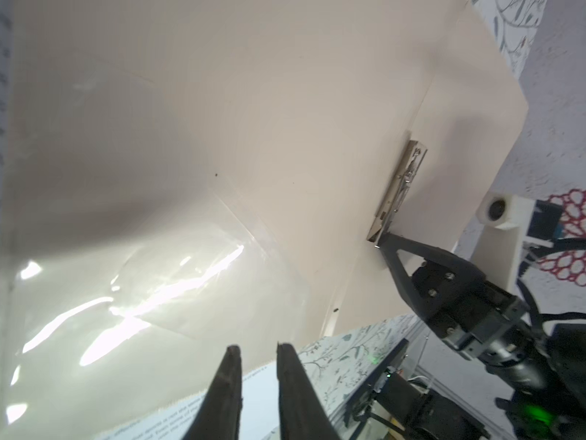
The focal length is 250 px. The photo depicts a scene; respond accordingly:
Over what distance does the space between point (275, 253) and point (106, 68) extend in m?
0.12

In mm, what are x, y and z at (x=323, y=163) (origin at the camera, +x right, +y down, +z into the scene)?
(19, -35, 167)

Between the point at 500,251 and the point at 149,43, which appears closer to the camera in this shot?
the point at 149,43

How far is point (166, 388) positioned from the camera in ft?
0.47

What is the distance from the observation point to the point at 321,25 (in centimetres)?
13.0

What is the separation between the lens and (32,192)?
0.07 meters

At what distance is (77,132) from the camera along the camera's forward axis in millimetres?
77

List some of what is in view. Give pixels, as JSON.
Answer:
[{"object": "glossy clear film", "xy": [141, 304]}]

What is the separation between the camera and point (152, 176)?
0.10 metres

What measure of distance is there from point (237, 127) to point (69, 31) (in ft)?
0.22

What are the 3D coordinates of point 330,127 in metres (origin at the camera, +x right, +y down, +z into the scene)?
(0.022, -0.055, 0.159)

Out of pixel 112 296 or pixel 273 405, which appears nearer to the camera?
pixel 112 296

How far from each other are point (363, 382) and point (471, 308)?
0.946 ft

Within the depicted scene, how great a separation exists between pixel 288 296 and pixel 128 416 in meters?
0.12

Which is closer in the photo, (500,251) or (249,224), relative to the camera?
(249,224)

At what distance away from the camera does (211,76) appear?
10.2 centimetres

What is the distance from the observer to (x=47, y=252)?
0.269 feet

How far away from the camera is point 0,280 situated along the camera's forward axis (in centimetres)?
7.5
